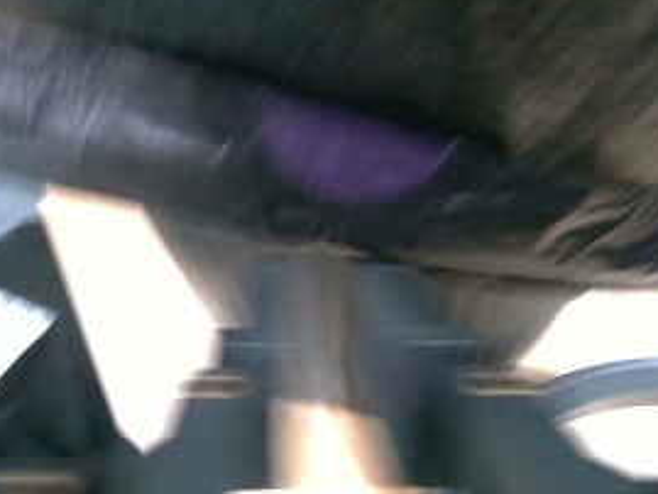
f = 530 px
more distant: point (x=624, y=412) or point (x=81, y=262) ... point (x=81, y=262)
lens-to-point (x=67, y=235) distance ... 29.8 centimetres
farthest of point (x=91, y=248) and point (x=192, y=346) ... point (x=91, y=248)
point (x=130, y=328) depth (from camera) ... 26.0 centimetres
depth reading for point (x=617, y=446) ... 22.5 centimetres
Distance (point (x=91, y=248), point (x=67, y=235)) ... 2.0 centimetres
